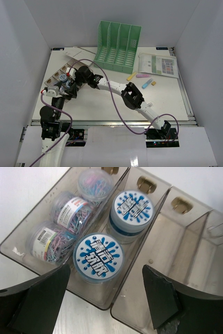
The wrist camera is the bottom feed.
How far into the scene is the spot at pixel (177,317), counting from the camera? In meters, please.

0.072

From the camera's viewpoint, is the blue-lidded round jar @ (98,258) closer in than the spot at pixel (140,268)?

Yep.

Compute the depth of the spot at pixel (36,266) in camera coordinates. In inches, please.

8.7

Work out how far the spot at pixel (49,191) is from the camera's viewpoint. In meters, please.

0.198

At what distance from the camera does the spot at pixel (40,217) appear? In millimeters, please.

191

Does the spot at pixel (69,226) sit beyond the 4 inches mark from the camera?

Yep.

